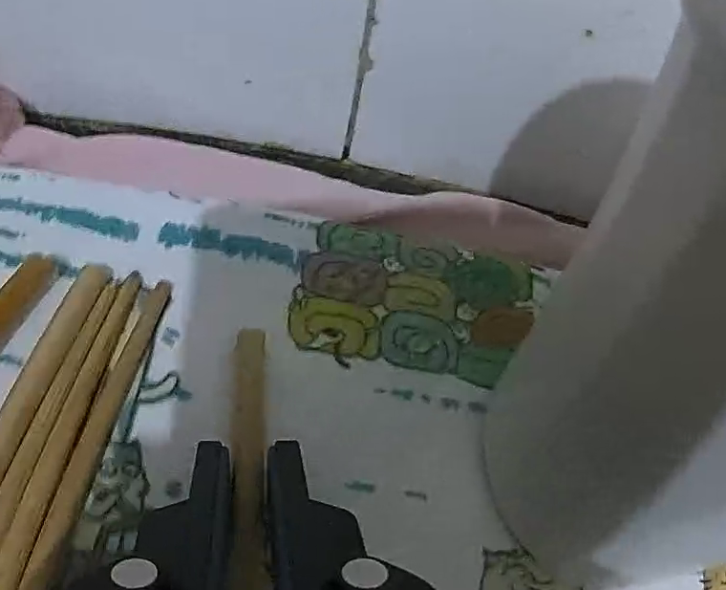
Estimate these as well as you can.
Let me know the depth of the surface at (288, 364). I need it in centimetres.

14.6 cm.

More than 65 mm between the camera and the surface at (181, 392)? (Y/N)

Y.

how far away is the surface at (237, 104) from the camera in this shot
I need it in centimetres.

18.4 cm.

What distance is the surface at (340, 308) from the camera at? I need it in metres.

0.157 m.

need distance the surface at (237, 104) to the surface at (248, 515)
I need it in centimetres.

13.0 cm.

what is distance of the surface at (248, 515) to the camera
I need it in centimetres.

11.8 cm.

